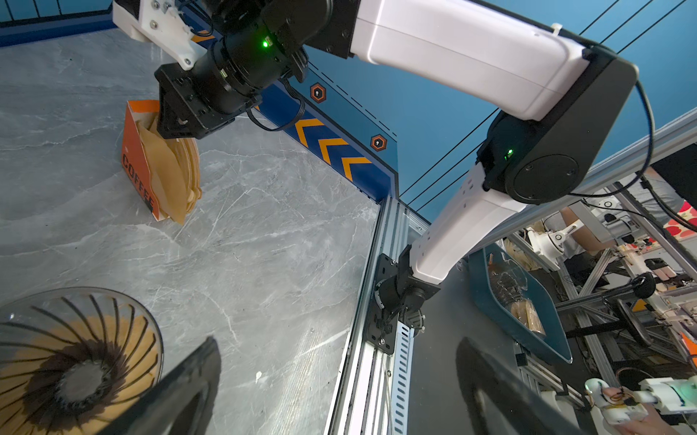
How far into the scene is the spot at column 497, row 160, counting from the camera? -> about 26.0 cm
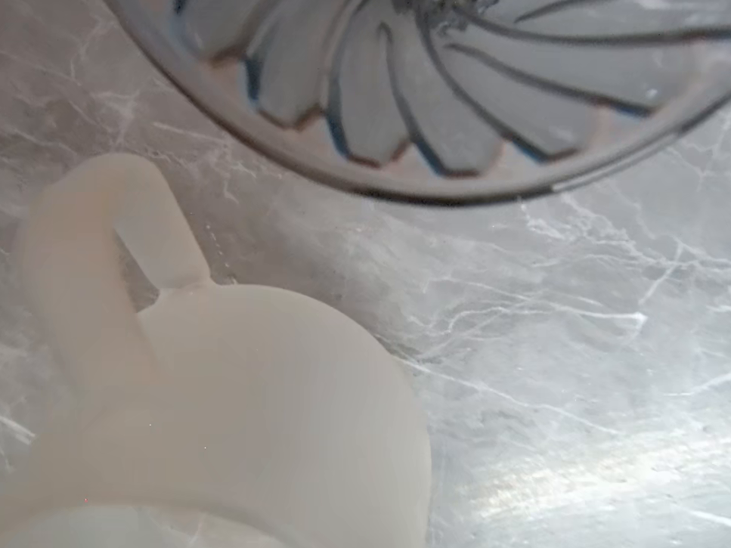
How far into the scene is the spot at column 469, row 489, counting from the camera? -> about 16.7 cm
